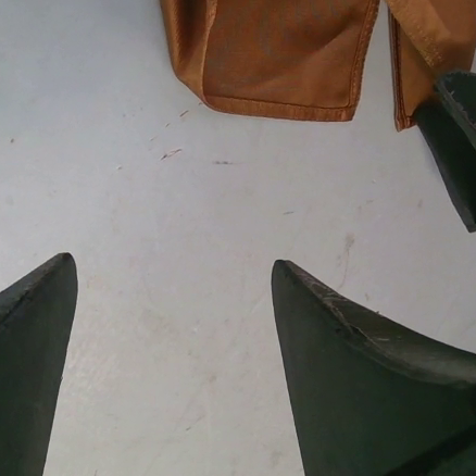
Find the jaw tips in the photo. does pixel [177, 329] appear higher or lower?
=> Lower.
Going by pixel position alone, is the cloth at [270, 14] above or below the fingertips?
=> Above.
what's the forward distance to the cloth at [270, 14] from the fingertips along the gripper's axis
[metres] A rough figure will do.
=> 0.14 metres.
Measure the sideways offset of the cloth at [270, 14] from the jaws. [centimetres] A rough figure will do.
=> 5 centimetres to the right.
